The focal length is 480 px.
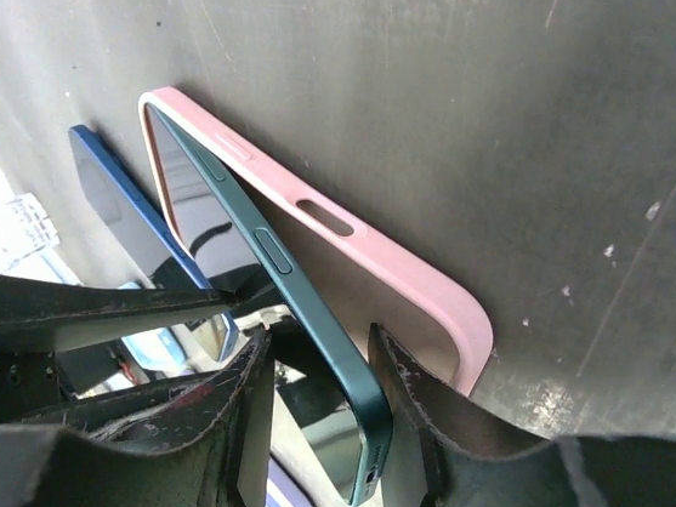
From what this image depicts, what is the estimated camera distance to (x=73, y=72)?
24.7 centimetres

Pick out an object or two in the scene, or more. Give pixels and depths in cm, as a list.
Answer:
- pink phone case [378,262]: 11.6 cm
- table [499,98]: 8.8 cm

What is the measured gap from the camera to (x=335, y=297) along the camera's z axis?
14.5 centimetres

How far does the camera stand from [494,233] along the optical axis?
10.3 cm

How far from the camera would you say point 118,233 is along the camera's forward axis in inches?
11.73

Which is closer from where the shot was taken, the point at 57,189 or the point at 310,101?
the point at 310,101

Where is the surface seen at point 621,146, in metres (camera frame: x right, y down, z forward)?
(0.046, -0.017, 0.077)

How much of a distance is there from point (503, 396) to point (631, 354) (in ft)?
0.13

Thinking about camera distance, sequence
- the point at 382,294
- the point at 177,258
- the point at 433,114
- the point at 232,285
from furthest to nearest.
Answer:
the point at 177,258 > the point at 232,285 > the point at 382,294 > the point at 433,114

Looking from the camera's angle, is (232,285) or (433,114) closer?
(433,114)

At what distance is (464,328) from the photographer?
106mm

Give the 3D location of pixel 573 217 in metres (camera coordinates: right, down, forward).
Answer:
(0.044, -0.007, 0.088)

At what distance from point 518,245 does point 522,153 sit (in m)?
0.02

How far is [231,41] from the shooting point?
0.14m

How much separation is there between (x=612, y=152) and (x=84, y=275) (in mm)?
575

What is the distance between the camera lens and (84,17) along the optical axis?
8.13 inches

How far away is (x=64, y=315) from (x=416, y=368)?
0.328 ft

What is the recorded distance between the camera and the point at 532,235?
96 millimetres
